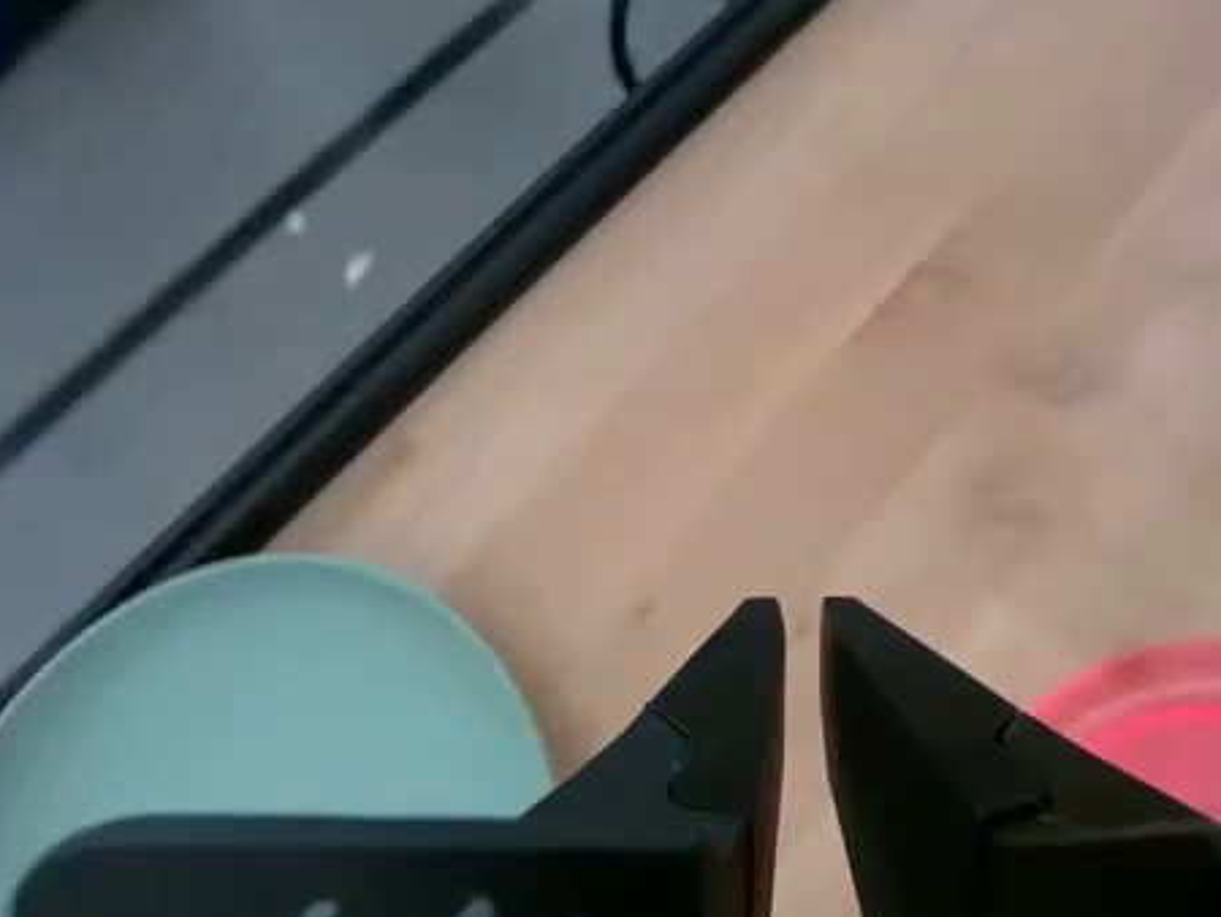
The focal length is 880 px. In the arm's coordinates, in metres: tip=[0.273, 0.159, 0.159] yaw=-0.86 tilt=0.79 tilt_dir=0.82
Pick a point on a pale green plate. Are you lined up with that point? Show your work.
Pale green plate: pixel (223, 709)
Going straight down, the gripper lands at: (813, 796)
Offset right in the image ≈ -0.187 m
Offset up in the image ≈ 0.026 m
Image right, in the arm's axes = (cos(yaw), sin(yaw)) = (cos(-0.86), sin(-0.86)) = (0.652, -0.758)
Image up, in the arm's axes = (-sin(yaw), cos(yaw)) = (0.758, 0.652)
Move = offset right × image right + offset up × image up = -0.187 × (0.652, -0.758) + 0.026 × (0.758, 0.652) = (-0.102, 0.159) m
Goal = tip + move = (0.273, 0.159) + (-0.102, 0.159) = (0.171, 0.318) m
Distance to move = √((-0.102)² + 0.159²) = 0.189 m
Lined up (within 0.02 m)? 0.189 ≥ 0.02, so no
